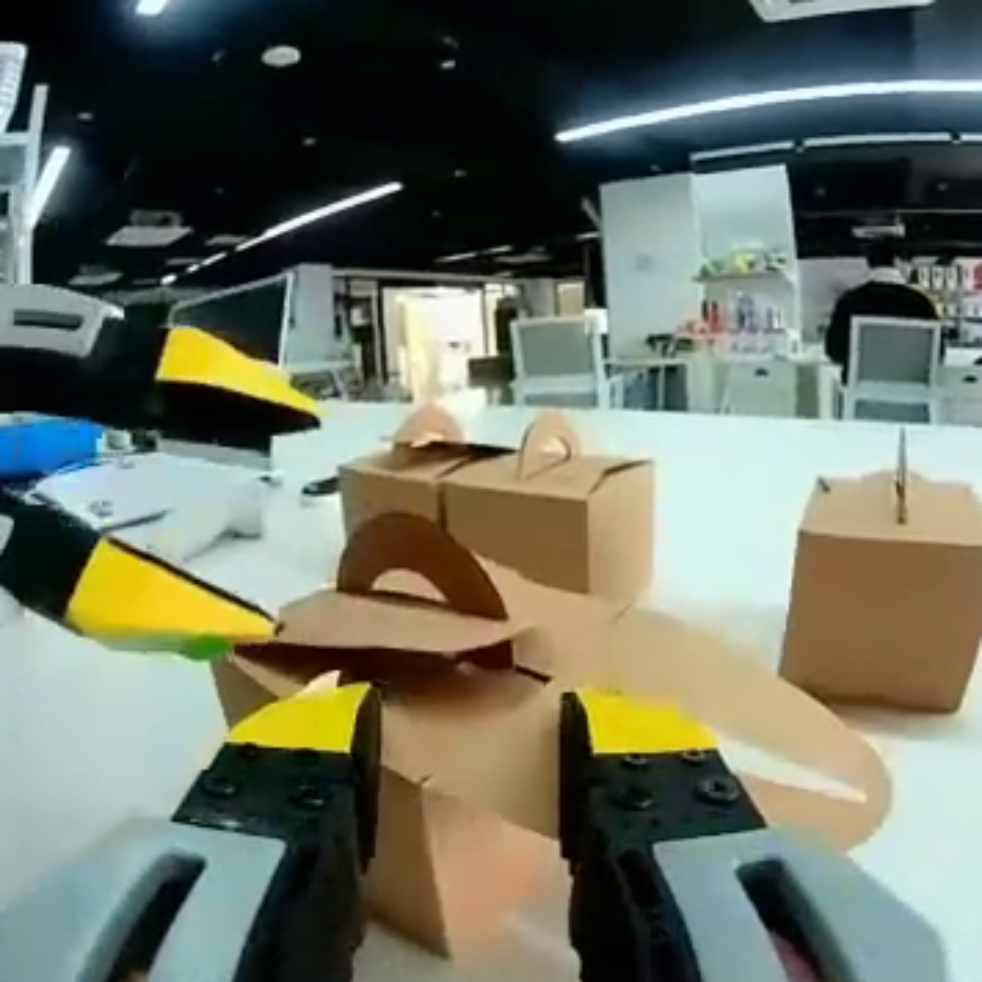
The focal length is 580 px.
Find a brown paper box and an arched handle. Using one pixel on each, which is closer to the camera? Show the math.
Brown paper box: at (555, 511), depth ~ 29.7 cm
Arched handle: at (395, 542), depth ~ 16.8 cm
Depths: 16.8 < 29.7
Answer: arched handle
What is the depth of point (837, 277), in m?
4.696
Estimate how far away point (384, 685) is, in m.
0.134
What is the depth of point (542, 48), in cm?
278.9
